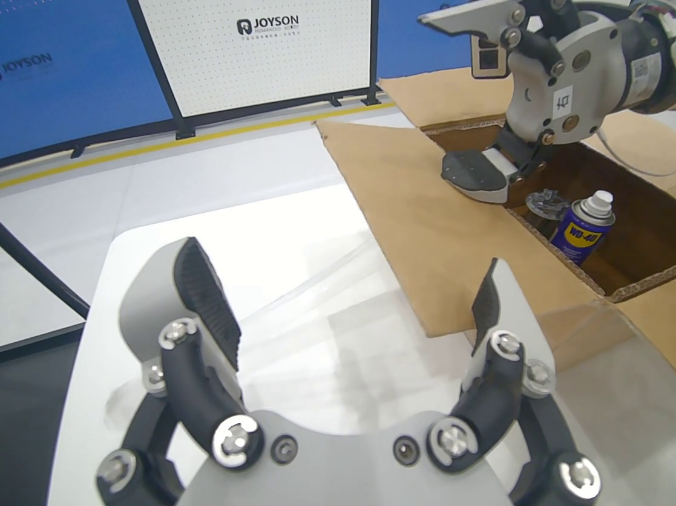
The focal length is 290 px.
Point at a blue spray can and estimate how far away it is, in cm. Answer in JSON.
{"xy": [584, 230], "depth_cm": 29.7}
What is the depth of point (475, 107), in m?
0.338
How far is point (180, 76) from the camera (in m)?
1.863
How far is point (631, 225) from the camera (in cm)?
33.7
